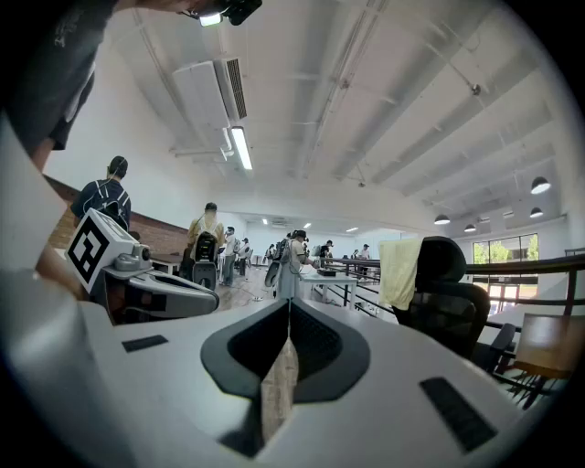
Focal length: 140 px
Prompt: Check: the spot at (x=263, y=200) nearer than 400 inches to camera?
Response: Yes.

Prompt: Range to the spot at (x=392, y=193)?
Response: The spot at (x=392, y=193) sits about 4273 millimetres away.

